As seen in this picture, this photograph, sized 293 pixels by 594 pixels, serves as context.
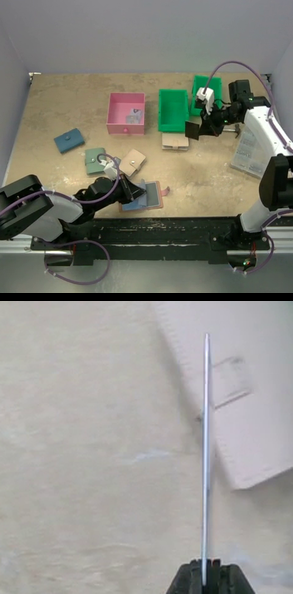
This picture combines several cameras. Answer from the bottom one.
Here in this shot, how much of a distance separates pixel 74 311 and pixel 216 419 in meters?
0.12

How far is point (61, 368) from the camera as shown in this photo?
0.32m

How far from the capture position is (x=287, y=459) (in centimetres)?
25.4

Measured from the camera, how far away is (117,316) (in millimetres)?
314

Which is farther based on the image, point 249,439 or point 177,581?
point 249,439

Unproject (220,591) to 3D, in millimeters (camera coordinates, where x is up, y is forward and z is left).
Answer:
(-29, 110, -15)

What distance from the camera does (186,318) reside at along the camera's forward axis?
0.27 meters

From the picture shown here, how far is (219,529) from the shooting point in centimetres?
29.2

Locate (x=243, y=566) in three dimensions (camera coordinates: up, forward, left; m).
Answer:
(-0.064, 0.287, -0.052)

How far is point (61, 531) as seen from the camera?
315 millimetres

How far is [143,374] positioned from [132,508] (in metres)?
0.07

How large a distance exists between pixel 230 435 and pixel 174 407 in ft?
0.17

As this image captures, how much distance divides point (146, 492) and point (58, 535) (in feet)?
0.18

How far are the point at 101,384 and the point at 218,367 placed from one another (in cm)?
7.8

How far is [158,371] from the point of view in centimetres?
30.6

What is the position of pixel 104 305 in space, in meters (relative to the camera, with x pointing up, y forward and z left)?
(0.081, 0.317, 0.022)

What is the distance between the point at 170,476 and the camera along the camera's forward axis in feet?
0.99

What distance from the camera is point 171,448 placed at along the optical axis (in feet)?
0.99

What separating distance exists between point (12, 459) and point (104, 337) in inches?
3.48
